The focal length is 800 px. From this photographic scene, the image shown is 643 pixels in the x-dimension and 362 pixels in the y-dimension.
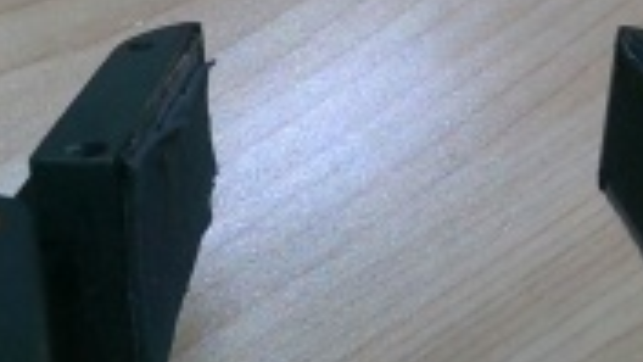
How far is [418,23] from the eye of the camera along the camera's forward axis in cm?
16.6

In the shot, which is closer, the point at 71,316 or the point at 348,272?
the point at 71,316

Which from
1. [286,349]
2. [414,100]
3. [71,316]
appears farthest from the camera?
[414,100]

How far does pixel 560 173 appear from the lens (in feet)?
0.52

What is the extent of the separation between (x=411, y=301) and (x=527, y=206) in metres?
0.03

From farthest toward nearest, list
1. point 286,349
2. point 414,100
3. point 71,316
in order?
point 414,100
point 286,349
point 71,316

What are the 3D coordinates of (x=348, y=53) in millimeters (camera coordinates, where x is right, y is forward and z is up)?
(6, 160, 26)

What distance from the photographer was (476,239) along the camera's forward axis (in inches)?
5.92

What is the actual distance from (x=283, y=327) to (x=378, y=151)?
0.04 m

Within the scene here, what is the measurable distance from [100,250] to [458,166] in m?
0.09

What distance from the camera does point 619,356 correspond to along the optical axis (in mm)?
147

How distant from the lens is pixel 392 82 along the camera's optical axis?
0.525 ft

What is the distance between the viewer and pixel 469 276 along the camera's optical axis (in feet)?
0.48

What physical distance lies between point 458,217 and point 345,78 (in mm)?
35

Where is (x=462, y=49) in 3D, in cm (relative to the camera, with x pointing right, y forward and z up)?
(3.0, 16.5, 2.8)

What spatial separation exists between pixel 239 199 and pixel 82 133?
0.07 m

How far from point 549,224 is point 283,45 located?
0.208 ft

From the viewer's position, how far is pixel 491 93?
0.16 m

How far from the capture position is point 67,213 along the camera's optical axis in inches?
3.10

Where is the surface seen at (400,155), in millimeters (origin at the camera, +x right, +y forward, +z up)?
(15, 154, 5)

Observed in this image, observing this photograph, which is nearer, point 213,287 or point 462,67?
point 213,287

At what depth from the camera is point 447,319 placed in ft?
0.47
